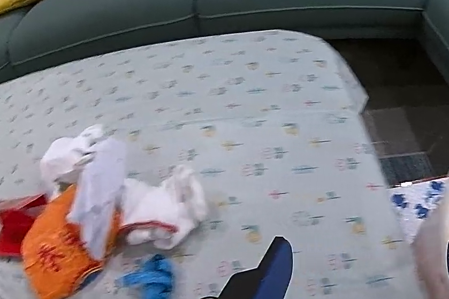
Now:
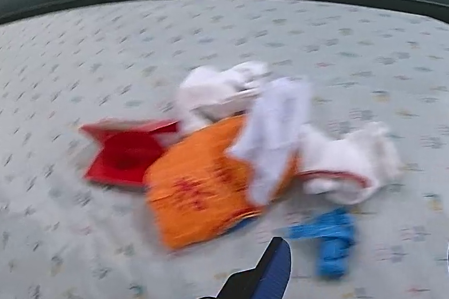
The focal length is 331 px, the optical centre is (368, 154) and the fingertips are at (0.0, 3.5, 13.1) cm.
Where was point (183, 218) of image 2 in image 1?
[48, 280]
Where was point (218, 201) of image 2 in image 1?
[68, 262]
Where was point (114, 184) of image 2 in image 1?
[12, 256]
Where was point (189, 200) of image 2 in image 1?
[49, 264]
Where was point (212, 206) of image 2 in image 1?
[64, 266]
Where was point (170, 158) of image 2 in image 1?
[34, 230]
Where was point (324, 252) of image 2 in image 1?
[146, 297]
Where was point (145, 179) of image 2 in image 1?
[21, 251]
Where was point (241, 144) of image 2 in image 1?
[73, 210]
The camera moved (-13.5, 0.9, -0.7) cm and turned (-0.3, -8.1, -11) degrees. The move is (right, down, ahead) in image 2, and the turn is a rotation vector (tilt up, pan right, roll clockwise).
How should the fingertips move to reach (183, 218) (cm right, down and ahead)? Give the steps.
In image 1: (48, 280)
Lens distortion: too large to triangulate
Depth by eye ~ 21.5 cm
Right of the camera ~ -13.7 cm
Down from the camera ~ 4.7 cm
From the fingertips = (right, down, depth) - fingertips = (-13.7, 4.7, 21.5) - (0.0, 3.5, 13.1) = (-13.7, 1.2, 8.4) cm
Between the fingers? no
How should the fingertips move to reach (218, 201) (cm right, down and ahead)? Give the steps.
In image 1: (68, 262)
Lens distortion: too large to triangulate
Depth by eye ~ 23.3 cm
Right of the camera ~ -11.5 cm
Down from the camera ~ 3.6 cm
From the fingertips = (right, down, depth) - fingertips = (-11.5, 3.6, 23.3) - (0.0, 3.5, 13.1) = (-11.5, 0.1, 10.2) cm
Between the fingers? no
